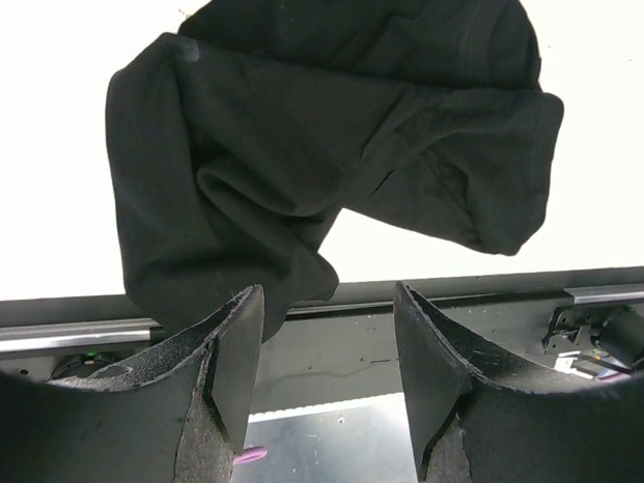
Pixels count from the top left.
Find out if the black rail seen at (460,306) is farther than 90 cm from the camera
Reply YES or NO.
NO
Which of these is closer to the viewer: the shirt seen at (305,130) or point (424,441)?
Point (424,441)
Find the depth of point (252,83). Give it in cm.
26.5 cm
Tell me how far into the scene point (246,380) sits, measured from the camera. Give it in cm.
12.0 cm
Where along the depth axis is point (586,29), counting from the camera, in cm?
35.3 cm
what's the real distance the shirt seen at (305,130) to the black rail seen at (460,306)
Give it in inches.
10.8 in
